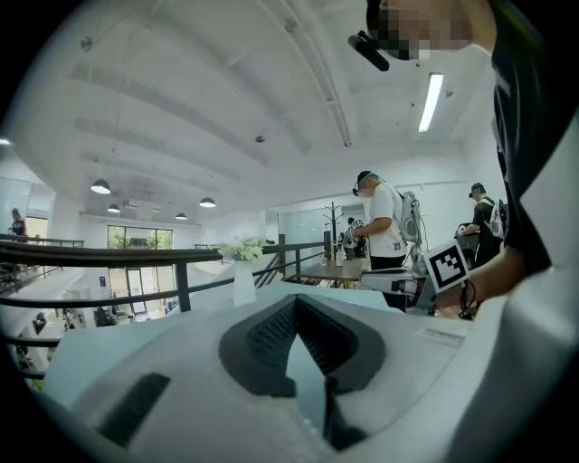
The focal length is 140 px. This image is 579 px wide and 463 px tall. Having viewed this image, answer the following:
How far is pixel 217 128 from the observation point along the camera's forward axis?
2.68 m

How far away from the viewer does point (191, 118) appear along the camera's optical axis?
82.85 inches

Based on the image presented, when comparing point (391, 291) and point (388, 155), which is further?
point (388, 155)

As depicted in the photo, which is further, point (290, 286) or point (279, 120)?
point (279, 120)

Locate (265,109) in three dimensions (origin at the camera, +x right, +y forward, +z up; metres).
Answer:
(-0.577, 2.181, 2.373)

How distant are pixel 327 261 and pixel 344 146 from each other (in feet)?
10.15

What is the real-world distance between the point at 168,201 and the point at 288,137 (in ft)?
18.90

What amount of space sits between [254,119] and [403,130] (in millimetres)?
3495

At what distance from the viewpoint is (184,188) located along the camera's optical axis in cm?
460.7

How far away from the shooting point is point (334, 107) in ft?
6.50

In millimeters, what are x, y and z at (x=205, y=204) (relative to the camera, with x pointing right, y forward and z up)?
(-2860, 3929, 781)

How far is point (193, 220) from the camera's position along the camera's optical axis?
541.4 centimetres

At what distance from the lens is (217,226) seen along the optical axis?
580.6 cm

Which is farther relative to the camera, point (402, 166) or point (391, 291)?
point (402, 166)

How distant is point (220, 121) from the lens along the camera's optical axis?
8.147 ft

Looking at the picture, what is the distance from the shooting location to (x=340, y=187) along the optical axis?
10.721 feet

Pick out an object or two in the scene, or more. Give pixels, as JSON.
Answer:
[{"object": "tube lamp", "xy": [432, 102]}]

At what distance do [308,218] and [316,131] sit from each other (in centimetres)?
329.1
